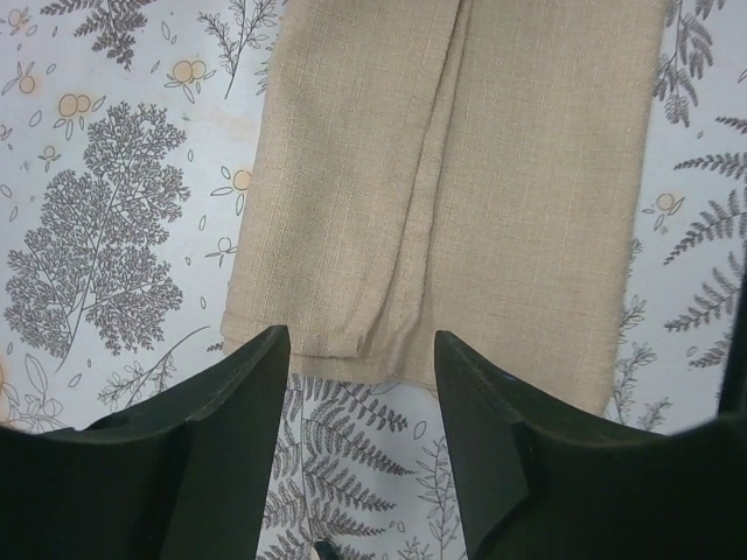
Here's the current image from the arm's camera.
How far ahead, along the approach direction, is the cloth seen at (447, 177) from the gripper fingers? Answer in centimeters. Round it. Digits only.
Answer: 9
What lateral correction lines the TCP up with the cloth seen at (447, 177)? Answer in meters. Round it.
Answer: 0.04 to the right
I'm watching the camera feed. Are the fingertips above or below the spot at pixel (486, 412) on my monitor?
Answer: above
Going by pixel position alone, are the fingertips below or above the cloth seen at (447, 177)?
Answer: below
